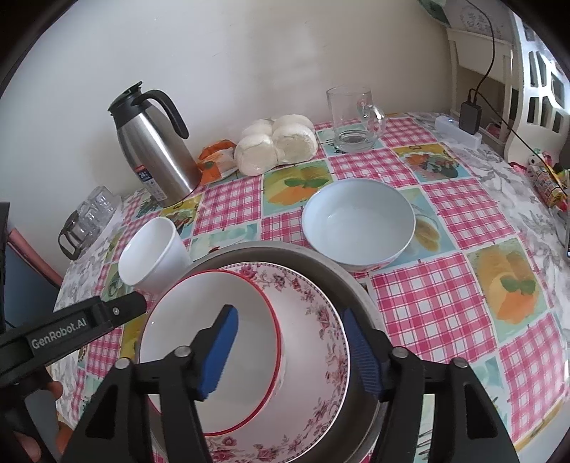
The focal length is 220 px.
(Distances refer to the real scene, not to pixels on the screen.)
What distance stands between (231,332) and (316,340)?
3.27 inches

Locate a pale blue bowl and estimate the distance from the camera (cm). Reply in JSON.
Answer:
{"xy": [357, 221], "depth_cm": 23.4}

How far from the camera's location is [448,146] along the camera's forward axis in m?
0.320

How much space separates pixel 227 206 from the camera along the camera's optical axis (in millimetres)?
355

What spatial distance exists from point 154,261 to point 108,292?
0.152 metres

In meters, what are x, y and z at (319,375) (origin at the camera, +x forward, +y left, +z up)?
(0.145, -0.023, -0.094)

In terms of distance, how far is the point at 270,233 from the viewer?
0.971 feet

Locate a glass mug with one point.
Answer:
[353,117]

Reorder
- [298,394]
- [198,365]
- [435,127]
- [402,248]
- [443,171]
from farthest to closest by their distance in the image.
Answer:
1. [435,127]
2. [443,171]
3. [402,248]
4. [298,394]
5. [198,365]

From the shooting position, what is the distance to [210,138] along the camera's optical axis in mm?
514

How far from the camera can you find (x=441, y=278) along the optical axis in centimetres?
19.4

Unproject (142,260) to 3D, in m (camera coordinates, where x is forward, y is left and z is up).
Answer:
(0.297, 0.237, -0.016)

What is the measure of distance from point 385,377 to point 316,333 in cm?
10.3

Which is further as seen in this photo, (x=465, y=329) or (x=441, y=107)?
(x=441, y=107)

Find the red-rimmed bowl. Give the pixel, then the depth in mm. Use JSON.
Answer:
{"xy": [178, 320], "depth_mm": 156}

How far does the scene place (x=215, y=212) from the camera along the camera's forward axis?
1.166 feet

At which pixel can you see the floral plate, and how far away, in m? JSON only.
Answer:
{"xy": [313, 312], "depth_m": 0.169}

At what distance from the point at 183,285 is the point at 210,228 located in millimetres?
197

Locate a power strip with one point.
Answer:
[460, 131]

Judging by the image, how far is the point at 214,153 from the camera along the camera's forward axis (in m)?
0.417

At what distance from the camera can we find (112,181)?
21.14 inches
